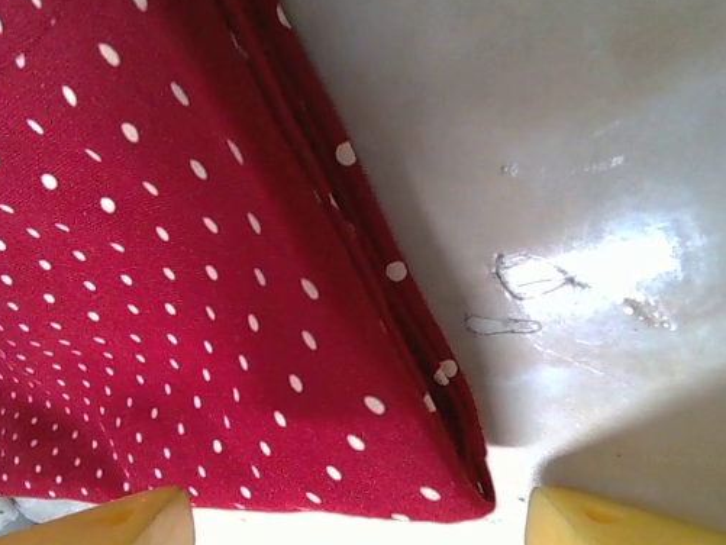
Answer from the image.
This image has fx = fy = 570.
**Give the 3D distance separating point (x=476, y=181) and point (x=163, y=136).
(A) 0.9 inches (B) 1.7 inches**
(B) 1.7 inches

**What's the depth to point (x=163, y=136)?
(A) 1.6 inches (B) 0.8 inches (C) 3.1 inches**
(C) 3.1 inches

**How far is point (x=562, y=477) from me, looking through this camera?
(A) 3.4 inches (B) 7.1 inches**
(A) 3.4 inches

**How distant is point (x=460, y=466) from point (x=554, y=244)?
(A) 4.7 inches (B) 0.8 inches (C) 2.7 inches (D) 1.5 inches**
(D) 1.5 inches

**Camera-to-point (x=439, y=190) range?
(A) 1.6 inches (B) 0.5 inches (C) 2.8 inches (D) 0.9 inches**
(C) 2.8 inches

